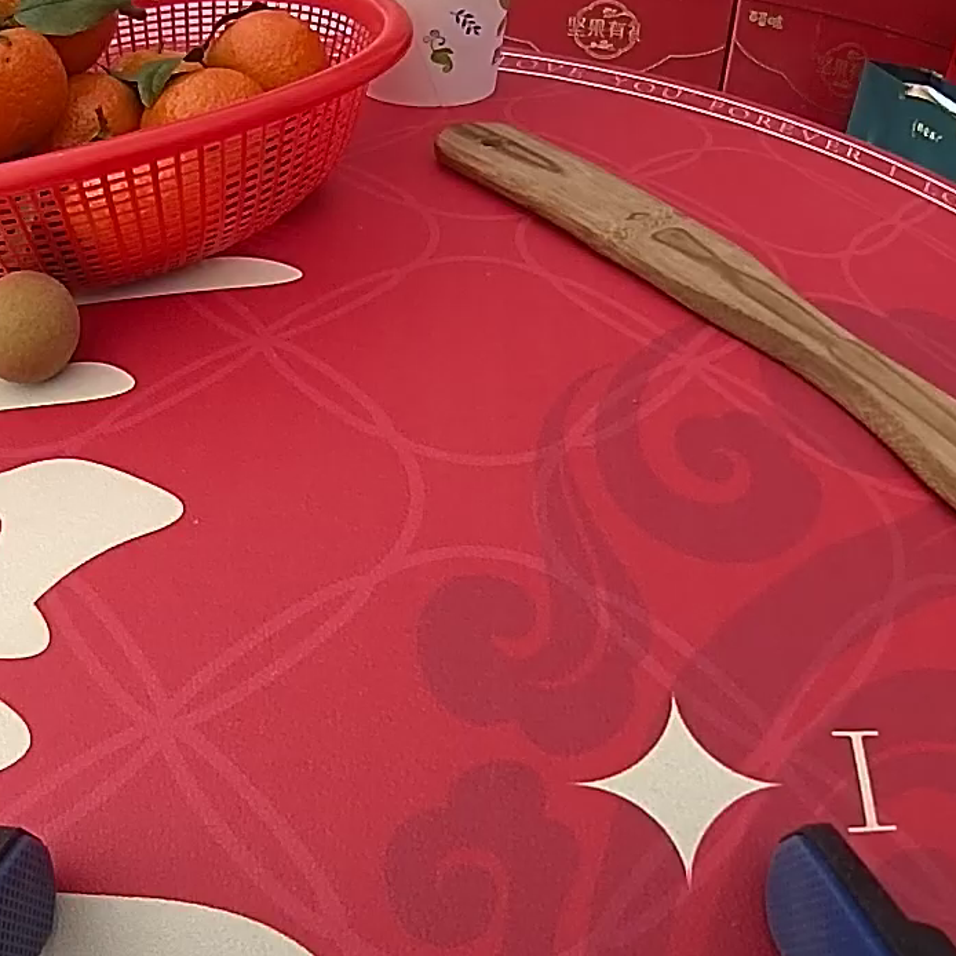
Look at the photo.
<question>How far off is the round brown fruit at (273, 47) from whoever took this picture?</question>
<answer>It's 0.203 metres away.</answer>
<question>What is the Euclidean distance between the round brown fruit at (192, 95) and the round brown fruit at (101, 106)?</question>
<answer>It comes to 0.027 metres.</answer>
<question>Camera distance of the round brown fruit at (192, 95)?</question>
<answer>Somewhere near 0.186 metres.</answer>
